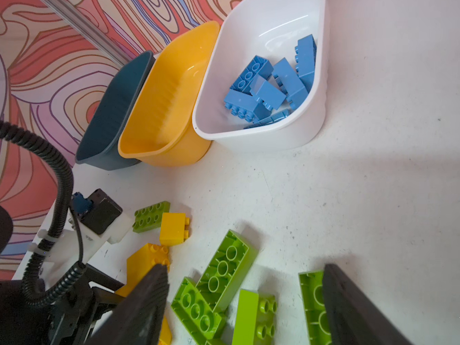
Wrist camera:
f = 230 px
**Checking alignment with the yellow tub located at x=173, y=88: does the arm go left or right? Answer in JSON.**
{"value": "left"}

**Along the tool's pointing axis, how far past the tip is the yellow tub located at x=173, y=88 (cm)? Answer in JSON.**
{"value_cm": 41.4}

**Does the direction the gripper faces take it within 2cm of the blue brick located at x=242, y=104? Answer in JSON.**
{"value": true}

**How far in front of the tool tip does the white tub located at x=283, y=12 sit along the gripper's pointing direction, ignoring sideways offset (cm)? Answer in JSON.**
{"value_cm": 35.3}

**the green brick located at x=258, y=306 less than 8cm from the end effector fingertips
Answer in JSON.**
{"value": false}

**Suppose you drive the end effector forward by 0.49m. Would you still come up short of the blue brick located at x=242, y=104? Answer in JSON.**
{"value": false}

